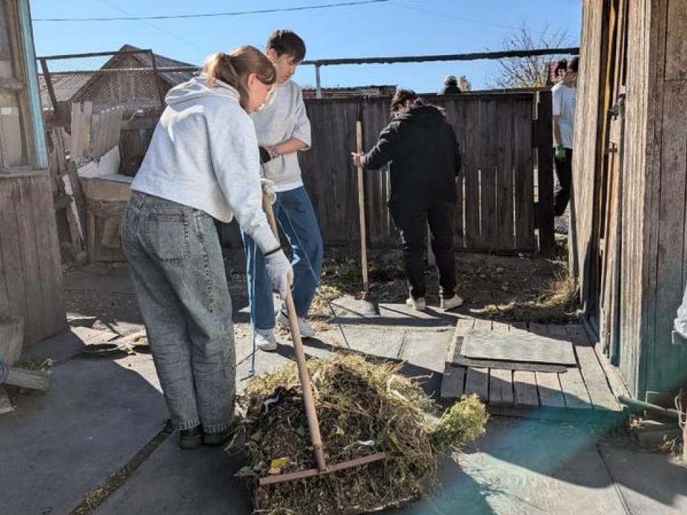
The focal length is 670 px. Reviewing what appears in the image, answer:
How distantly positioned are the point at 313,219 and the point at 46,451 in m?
2.14

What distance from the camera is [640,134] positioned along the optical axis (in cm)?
307

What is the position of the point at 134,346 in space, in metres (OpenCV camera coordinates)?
(-1.43, 0.61, 4.56)

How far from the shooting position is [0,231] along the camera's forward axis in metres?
4.27

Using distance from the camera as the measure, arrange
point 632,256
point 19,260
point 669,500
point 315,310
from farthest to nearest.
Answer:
point 315,310, point 19,260, point 632,256, point 669,500

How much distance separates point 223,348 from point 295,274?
59.8 inches

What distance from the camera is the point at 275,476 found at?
2.42 m

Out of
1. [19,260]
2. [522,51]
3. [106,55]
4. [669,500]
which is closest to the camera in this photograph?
[669,500]

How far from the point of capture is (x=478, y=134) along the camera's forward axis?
6.76m

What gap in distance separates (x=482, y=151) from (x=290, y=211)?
3.06 m

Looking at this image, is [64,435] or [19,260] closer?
[64,435]

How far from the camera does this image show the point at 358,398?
9.08ft

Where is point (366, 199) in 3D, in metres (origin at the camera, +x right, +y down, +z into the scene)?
(0.25, -0.63, 7.28)

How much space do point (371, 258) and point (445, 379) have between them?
11.3 feet

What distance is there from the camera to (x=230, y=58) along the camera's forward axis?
117 inches

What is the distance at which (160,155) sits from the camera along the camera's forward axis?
2.87 m

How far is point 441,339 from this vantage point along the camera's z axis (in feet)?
15.1

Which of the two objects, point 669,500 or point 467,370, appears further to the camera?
point 467,370

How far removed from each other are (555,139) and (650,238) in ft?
13.5

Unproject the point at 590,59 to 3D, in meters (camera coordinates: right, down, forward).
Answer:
(1.76, -1.42, 4.77)

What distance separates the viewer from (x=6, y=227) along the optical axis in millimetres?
4318

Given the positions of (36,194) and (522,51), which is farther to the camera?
(522,51)

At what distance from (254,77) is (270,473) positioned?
1702 mm
